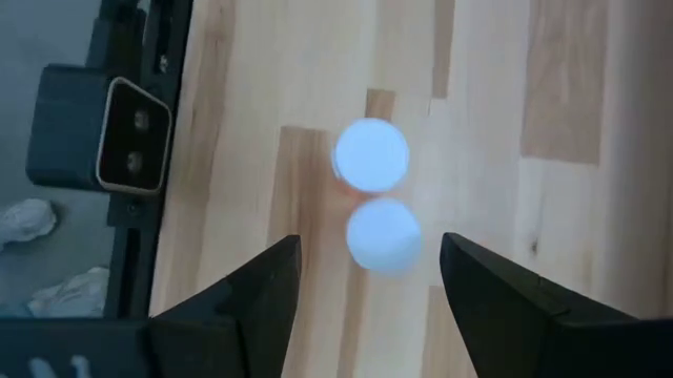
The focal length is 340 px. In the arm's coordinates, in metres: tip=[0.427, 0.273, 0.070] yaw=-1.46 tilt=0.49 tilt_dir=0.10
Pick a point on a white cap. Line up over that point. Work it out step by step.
White cap: pixel (370, 153)
Spot straight below the gripper: (369, 247)
Offset right in the picture: about 0.001 m
Offset up in the picture: about 0.032 m
Picture right, in the arm's axes = (cos(yaw), sin(yaw)) = (cos(-1.46), sin(-1.46)) = (0.111, -0.994)
Picture up, in the arm's axes = (-sin(yaw), cos(yaw)) = (0.994, 0.111)
Move = offset right * picture right + offset up * picture up = 0.001 * (0.111, -0.994) + 0.032 * (0.994, 0.111) = (0.032, 0.003) m
Target = tip + move = (0.427, 0.273) + (0.032, 0.003) = (0.459, 0.276) m
Length of the move = sqrt(0.032^2 + 0.003^2) = 0.032 m
Lined up already (within 0.02 m)? 0.032 >= 0.02, so no
